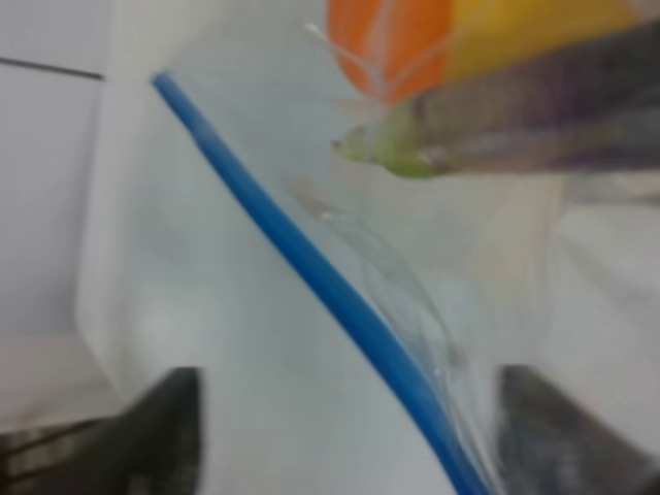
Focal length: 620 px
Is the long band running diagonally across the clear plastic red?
No, it's blue.

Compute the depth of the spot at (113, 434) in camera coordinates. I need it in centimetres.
about 9.0 cm

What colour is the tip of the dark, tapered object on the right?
Yellowish green.

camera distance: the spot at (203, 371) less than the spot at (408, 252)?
no

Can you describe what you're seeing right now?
I see a blurry close-up of clear plastic with a long diagonal strip, a dark tapered object with a greenish tip, something orange and yellow at the top, and dark gripper fingertips at the bottom.

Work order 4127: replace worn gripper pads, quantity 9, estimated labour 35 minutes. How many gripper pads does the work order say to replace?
The work order says to replace 9 gripper pads.

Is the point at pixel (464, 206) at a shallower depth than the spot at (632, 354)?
no

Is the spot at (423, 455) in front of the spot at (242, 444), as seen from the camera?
yes

